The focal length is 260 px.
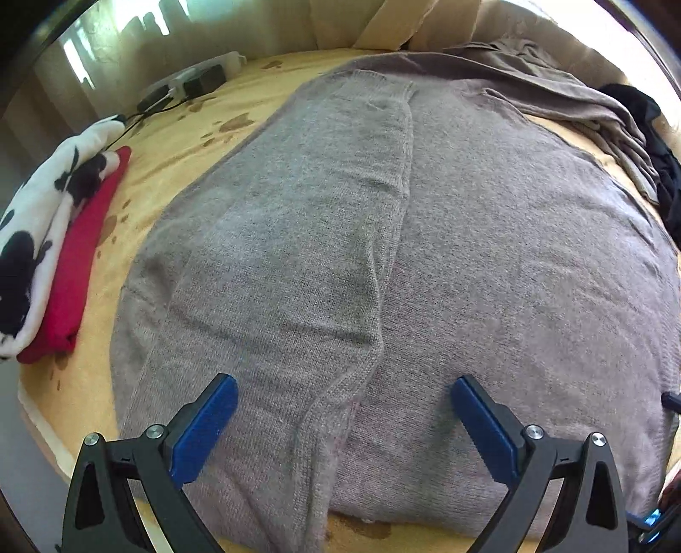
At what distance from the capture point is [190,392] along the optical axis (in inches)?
4.32

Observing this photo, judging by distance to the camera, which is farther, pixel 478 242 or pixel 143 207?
pixel 143 207

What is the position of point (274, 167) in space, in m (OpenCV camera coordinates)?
(-0.050, -0.094, 0.166)

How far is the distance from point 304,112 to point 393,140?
0.332ft

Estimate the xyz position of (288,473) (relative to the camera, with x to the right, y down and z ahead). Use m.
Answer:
(-0.024, 0.075, 0.092)

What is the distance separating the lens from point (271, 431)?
0.100 m

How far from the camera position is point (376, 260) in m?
0.122

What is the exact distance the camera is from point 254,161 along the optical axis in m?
0.175

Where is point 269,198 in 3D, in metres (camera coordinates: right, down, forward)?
(-0.047, -0.064, 0.152)

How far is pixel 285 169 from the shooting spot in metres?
0.163

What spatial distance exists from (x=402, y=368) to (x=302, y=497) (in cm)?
7.3

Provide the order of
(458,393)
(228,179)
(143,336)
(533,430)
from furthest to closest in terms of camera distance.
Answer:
1. (228,179)
2. (143,336)
3. (458,393)
4. (533,430)

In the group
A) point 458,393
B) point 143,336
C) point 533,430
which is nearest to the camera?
point 533,430

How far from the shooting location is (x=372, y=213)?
5.20 inches

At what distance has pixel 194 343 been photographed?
119 millimetres

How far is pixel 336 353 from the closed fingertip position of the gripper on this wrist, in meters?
0.024

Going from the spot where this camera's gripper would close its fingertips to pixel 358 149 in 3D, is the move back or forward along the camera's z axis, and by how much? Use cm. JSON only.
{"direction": "forward", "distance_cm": 2.8}

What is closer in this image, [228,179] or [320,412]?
[320,412]

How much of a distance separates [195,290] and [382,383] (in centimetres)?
11.0

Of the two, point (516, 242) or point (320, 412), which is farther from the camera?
point (516, 242)

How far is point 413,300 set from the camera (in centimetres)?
12.4

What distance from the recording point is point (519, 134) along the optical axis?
6.85 inches

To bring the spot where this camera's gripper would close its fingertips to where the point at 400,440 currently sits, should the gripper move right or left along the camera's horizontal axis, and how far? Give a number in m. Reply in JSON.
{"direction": "right", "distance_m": 0.025}

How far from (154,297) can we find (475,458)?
198mm

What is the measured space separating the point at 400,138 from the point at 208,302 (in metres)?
0.163

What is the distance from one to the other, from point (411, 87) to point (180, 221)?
0.812ft

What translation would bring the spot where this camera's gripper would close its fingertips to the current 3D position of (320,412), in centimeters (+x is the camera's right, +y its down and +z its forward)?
(-0.9, 1.2, -3.1)
